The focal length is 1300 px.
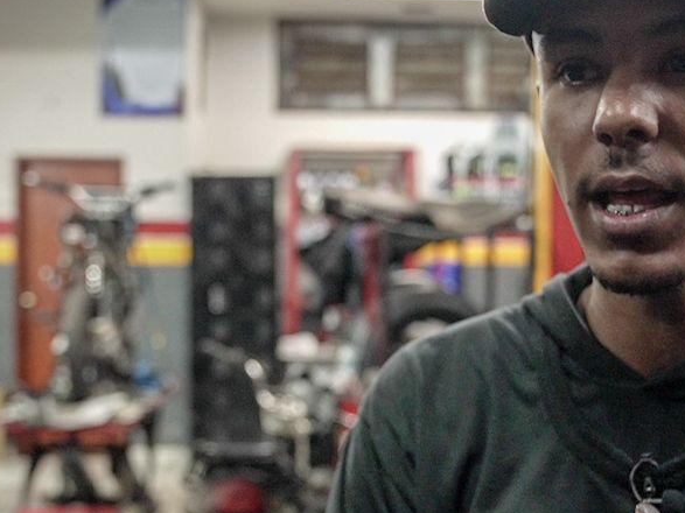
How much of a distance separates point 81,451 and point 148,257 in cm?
389

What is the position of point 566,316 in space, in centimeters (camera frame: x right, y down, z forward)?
(19, 5, 109)

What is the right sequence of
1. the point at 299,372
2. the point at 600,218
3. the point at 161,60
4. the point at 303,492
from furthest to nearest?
1. the point at 161,60
2. the point at 299,372
3. the point at 303,492
4. the point at 600,218

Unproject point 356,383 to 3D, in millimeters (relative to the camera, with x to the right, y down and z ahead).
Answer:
(57, 506, 5158)

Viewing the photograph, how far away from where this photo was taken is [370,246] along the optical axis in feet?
19.4

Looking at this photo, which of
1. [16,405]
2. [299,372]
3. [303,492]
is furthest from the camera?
[16,405]

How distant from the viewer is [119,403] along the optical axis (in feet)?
21.4

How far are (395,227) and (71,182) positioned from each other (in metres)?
5.41

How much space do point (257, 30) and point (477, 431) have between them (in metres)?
10.5

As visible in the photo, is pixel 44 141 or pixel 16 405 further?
pixel 44 141

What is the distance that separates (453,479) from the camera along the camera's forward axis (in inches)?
41.4

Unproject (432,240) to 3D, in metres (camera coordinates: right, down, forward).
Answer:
(0.39, -0.07, 5.55)

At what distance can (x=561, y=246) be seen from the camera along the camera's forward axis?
4000 millimetres

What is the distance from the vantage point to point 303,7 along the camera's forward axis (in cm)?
1108

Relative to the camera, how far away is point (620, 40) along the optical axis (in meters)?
1.03

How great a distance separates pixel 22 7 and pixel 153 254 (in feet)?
6.87

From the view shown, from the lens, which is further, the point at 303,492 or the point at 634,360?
the point at 303,492

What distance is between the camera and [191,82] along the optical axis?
10052mm

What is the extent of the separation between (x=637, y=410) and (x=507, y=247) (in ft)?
34.0

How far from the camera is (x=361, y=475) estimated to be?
108cm

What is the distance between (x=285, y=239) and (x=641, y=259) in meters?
9.81

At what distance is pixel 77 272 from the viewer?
6.65 metres

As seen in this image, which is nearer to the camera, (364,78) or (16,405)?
(16,405)
